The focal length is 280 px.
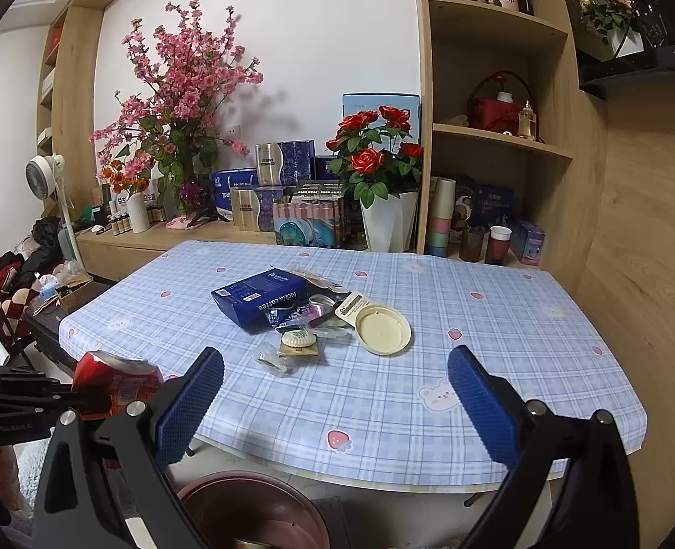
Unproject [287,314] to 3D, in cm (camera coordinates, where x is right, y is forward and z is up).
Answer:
(-8.4, 46.2, -6.7)

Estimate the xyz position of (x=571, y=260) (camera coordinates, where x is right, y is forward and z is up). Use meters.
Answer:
(0.682, 0.608, 0.040)

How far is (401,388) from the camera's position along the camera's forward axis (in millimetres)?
351

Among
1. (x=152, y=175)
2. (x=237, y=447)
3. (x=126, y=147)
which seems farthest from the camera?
(x=152, y=175)

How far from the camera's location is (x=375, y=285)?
60.3cm

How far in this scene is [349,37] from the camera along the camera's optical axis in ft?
2.604

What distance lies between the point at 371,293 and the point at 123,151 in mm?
1159

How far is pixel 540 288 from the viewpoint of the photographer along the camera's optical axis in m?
0.574

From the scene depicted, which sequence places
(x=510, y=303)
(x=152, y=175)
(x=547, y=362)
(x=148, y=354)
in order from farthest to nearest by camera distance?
(x=152, y=175) → (x=510, y=303) → (x=148, y=354) → (x=547, y=362)

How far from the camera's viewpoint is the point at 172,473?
1.878 feet

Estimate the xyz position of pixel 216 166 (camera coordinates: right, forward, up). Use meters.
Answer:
(-0.580, 1.184, 0.516)

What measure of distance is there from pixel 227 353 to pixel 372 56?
3.509 feet

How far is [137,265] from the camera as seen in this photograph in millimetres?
1055

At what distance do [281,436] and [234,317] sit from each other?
228 mm

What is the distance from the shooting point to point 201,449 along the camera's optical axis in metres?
0.672

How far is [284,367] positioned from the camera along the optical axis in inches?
14.57

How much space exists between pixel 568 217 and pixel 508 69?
57.8cm

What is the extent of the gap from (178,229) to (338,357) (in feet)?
3.510

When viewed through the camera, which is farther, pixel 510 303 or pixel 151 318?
pixel 510 303

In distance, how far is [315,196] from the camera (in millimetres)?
893

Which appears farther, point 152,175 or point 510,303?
point 152,175

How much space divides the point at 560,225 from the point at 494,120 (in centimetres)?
37.6

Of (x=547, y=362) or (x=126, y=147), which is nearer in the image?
(x=547, y=362)
